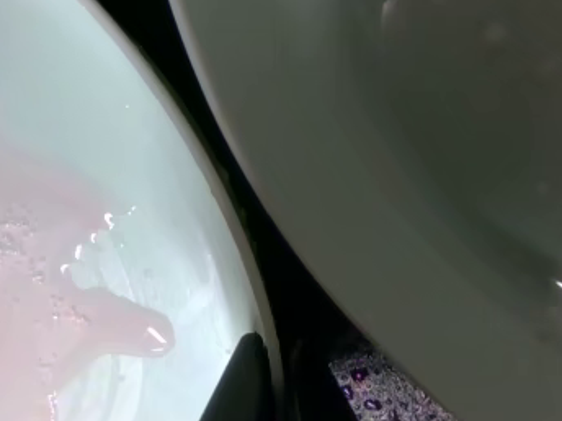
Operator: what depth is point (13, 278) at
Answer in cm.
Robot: 11.3 cm from the camera.
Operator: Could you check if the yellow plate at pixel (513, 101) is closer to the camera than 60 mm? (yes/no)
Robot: No.
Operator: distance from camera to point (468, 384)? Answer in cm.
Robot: 8.5 cm, roughly.
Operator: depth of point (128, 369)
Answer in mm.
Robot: 113 mm from the camera.
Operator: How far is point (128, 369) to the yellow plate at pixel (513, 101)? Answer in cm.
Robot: About 9.0 cm, straight-line.
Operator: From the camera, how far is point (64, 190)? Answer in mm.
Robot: It's roughly 103 mm from the lens.
